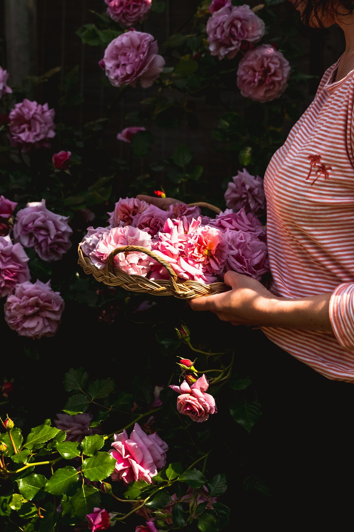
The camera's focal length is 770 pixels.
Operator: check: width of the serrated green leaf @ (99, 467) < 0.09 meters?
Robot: Yes.
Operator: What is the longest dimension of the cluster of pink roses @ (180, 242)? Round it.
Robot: Approx. 0.3 meters.
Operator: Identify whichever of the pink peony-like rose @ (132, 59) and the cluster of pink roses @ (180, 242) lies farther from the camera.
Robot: The pink peony-like rose.
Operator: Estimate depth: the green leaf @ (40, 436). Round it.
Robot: Approx. 1.3 meters.
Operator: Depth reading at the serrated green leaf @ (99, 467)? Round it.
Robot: Approx. 1.2 meters.
